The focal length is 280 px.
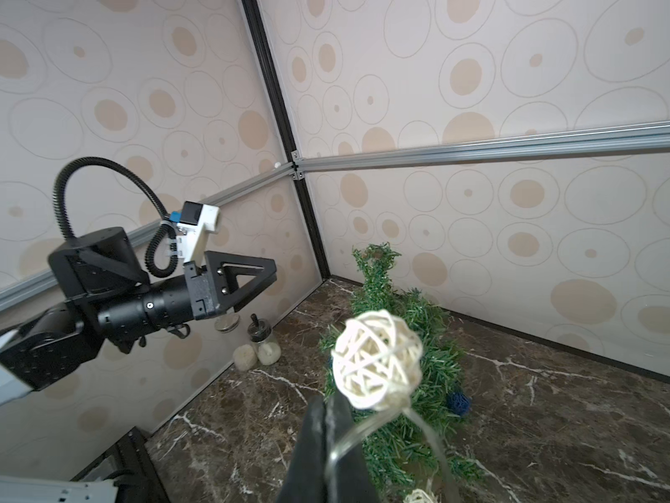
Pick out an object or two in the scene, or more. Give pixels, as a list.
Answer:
- cream ball (377, 363)

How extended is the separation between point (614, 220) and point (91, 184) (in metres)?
1.027

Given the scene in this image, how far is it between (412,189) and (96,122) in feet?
2.415

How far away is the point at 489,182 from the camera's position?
620 millimetres

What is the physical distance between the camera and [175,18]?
658 millimetres

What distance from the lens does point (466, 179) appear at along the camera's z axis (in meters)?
0.646

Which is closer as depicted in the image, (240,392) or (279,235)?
(240,392)

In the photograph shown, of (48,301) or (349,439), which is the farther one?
(48,301)

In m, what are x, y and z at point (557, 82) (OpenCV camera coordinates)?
(0.369, -0.262, 0.476)

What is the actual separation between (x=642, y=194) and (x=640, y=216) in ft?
0.120

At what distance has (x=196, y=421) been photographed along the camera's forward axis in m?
0.690

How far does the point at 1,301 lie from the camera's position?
1.626 ft

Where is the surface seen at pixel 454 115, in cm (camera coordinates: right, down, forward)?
(25.0, -26.6, 59.8)

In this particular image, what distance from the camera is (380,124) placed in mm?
712

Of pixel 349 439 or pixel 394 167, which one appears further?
pixel 394 167

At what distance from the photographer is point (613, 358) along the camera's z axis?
61.9 cm

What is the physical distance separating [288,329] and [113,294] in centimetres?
62.9

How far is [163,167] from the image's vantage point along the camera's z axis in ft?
2.235
